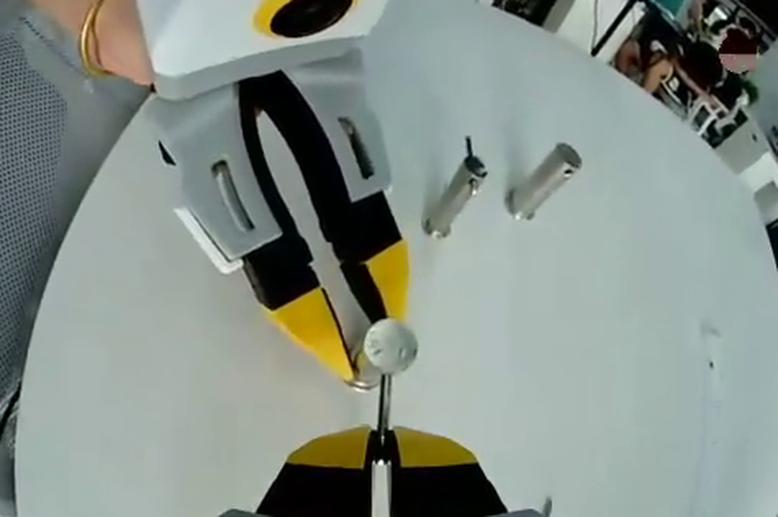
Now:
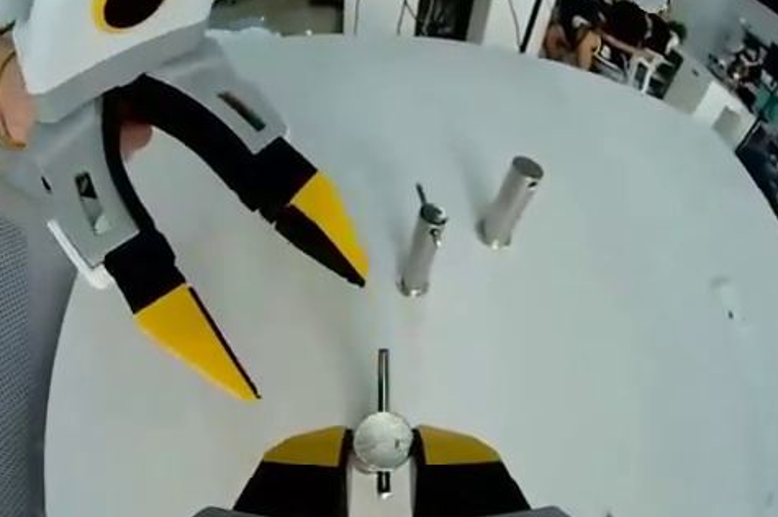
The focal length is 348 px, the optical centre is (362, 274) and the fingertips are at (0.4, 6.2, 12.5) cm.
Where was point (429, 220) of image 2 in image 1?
[472, 169]
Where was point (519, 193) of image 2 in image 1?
[554, 176]
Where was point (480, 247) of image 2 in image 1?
[504, 214]
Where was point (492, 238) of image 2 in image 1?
[517, 208]
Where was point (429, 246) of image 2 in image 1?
[464, 193]
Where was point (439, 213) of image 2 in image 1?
[481, 167]
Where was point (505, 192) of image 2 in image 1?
[542, 170]
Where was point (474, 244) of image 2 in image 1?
[500, 208]
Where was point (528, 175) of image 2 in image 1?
[567, 162]
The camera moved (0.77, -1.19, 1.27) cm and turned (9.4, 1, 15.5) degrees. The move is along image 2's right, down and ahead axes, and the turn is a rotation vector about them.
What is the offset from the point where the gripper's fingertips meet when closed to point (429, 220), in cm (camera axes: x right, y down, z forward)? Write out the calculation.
Same point in image 1: (472, 169)
Lens distortion: too large to triangulate
Estimated depth ≈ 14.9 cm
Right of the camera = (x - centre x) * depth / focal length = (429 - 362) * 14.9 / 348 = 2.9 cm
Down from the camera = (y - centre y) * depth / focal length = (220 - 274) * 14.9 / 348 = -2.3 cm
Offset = (right, down, depth) - fingertips = (2.9, -2.3, 14.9) - (0.4, 6.2, 12.5) = (2.5, -8.5, 2.4) cm
Would the fingertips close on that exact spot? no
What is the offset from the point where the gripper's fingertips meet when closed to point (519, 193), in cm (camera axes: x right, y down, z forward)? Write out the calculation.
Same point in image 1: (554, 176)
Lens distortion: too large to triangulate
Estimated depth ≈ 18.0 cm
Right of the camera ≈ 8.9 cm
Down from the camera ≈ -4.6 cm
Offset = (right, down, depth) - fingertips = (8.9, -4.6, 18.0) - (0.4, 6.2, 12.5) = (8.5, -10.8, 5.5) cm
Would the fingertips close on that exact spot? no
